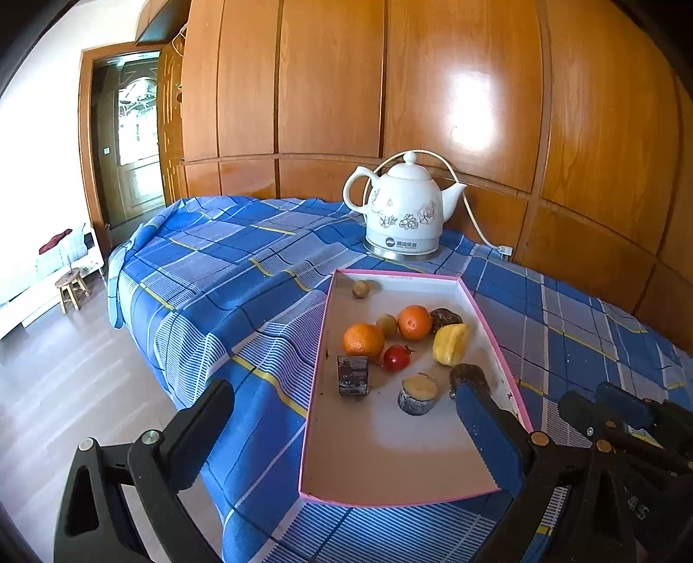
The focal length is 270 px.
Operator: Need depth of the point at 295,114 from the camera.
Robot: 658 millimeters
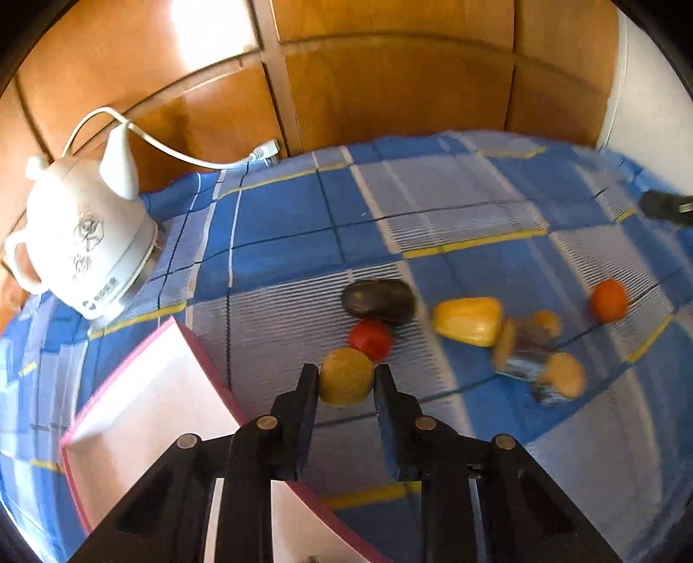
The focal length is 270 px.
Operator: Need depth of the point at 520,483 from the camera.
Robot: 42 millimeters
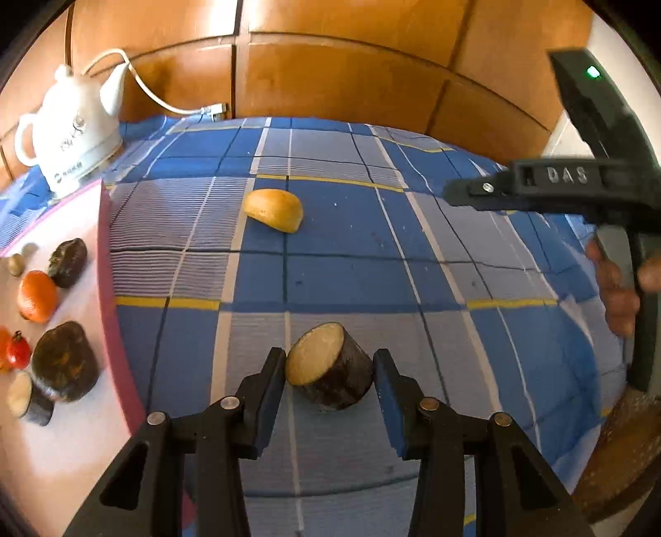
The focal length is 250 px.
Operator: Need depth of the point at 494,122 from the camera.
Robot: 390 millimeters
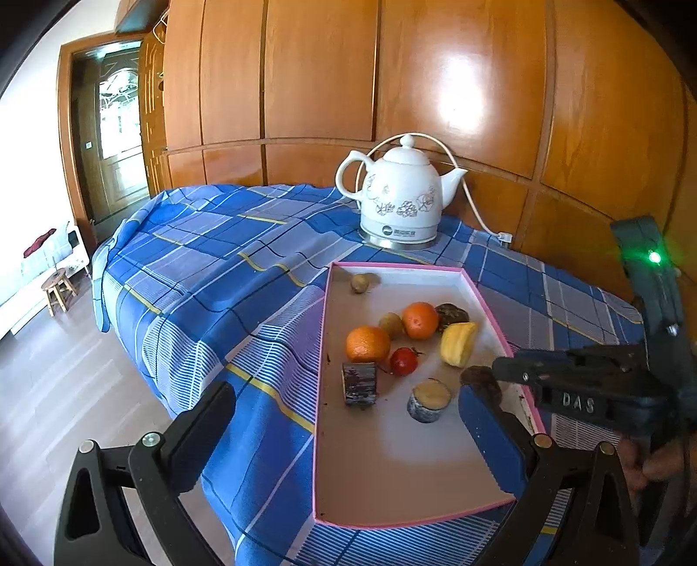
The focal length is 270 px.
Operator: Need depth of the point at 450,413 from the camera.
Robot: 213 millimeters
